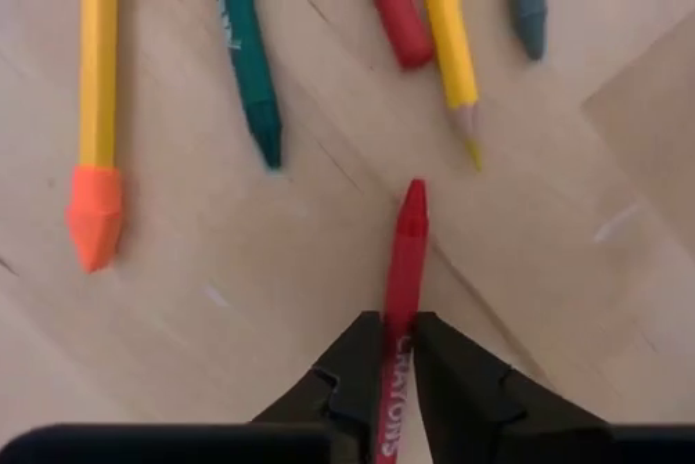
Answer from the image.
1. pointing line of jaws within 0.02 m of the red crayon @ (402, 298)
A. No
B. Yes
B
